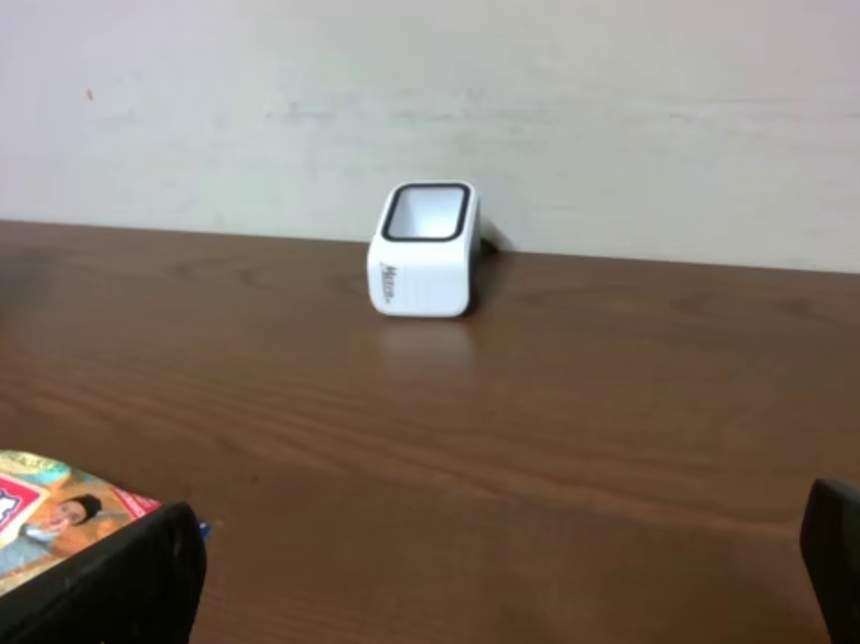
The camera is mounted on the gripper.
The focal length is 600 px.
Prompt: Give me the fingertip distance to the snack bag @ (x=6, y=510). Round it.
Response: 32cm

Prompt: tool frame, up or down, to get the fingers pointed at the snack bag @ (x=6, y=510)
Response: down

